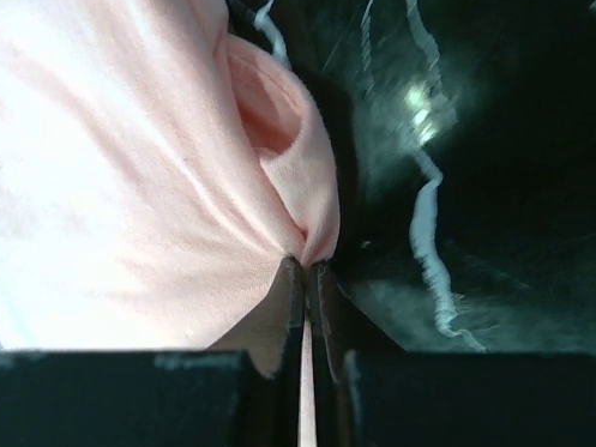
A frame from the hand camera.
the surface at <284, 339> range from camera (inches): 3.3
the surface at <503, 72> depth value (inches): 3.8
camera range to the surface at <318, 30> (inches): 4.5
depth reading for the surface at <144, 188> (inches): 6.1
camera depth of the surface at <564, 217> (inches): 4.1
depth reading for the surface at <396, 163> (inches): 4.7
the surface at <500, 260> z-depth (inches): 4.6
